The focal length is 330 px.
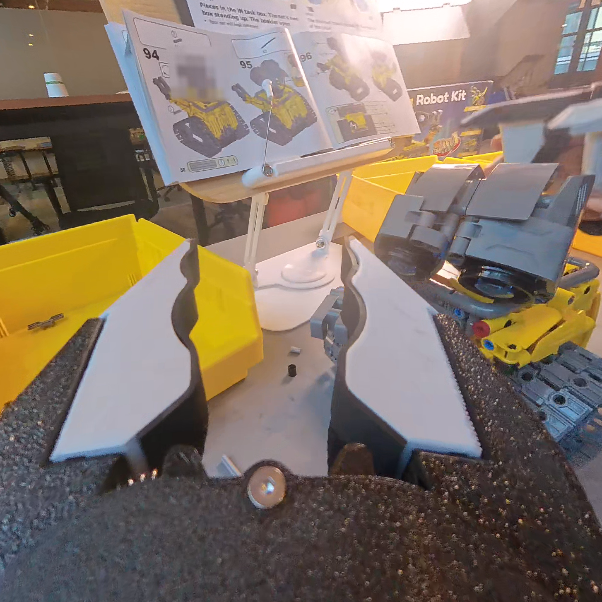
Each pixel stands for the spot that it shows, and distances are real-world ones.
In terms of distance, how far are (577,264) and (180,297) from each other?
22.1 cm

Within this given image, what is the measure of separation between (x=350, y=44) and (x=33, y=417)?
46.2cm

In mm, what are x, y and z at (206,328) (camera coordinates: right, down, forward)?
(-99, 26, 339)

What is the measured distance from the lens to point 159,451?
2.60 inches

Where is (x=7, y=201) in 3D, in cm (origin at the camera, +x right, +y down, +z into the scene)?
(-301.7, -103.1, 310.6)

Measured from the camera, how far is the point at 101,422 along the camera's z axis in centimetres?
6.4

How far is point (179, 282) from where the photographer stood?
4.03 inches

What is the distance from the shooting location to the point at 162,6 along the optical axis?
25.3 cm

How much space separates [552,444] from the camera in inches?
2.70

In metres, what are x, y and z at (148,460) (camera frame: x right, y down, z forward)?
(-0.030, 0.030, 0.064)

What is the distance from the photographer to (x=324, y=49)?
0.347 meters

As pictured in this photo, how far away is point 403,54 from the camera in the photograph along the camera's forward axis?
656mm

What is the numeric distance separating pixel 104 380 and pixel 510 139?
35.6 centimetres

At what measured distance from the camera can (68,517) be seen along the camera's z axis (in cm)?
5.2

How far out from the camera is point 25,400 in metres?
0.067

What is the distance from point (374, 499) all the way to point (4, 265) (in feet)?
1.523

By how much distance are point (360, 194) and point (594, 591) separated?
53.7 cm

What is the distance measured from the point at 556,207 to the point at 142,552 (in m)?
0.191
